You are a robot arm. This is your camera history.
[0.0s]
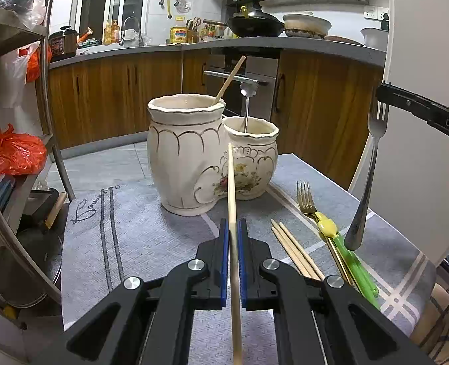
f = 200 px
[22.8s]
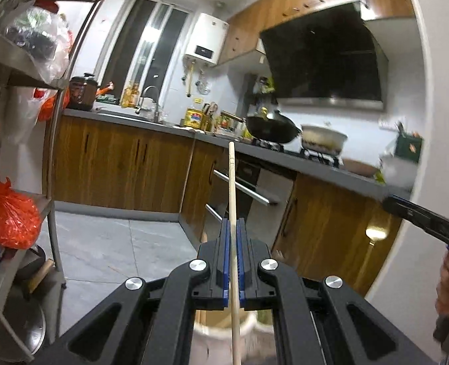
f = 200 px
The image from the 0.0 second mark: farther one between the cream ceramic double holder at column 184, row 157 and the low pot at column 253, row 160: the low pot
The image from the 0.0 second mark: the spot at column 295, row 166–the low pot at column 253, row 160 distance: 6.6 inches
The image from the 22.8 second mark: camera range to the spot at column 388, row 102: 31.0 inches
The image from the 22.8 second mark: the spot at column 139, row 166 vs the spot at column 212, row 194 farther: the spot at column 139, row 166
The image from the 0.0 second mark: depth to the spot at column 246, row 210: 10.5 inches
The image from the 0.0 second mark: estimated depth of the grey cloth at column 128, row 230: 8.5 inches
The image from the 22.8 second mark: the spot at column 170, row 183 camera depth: 63.3 inches
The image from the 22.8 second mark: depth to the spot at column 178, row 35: 71.5 inches
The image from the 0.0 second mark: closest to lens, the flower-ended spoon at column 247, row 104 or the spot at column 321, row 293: the spot at column 321, row 293
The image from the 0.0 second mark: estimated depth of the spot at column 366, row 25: 24.8 inches
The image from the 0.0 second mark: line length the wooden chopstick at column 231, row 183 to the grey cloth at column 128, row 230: 5.8 inches
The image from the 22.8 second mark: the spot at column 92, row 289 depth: 28.9 inches
